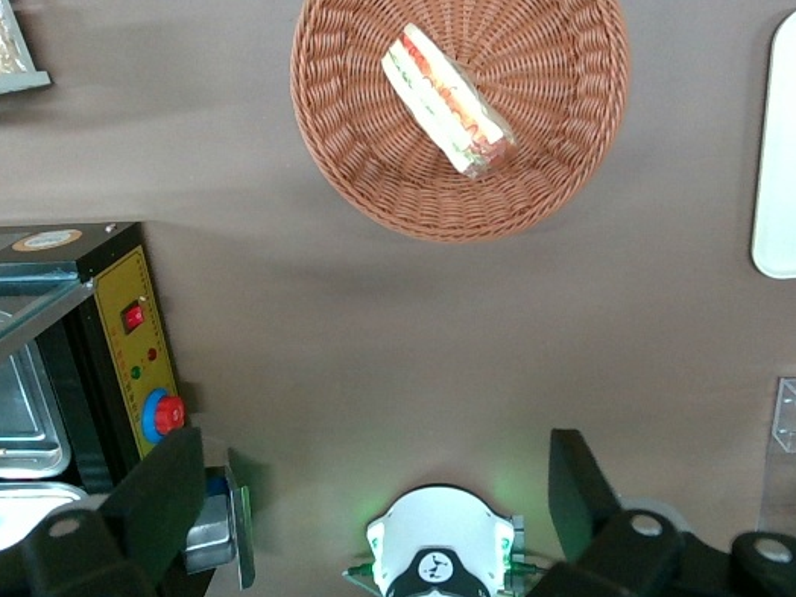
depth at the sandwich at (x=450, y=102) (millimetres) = 474
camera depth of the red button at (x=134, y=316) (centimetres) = 60.7
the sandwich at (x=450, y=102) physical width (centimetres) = 5.4
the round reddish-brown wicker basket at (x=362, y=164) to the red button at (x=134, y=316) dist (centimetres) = 28.6
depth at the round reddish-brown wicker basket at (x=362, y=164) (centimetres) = 57.3
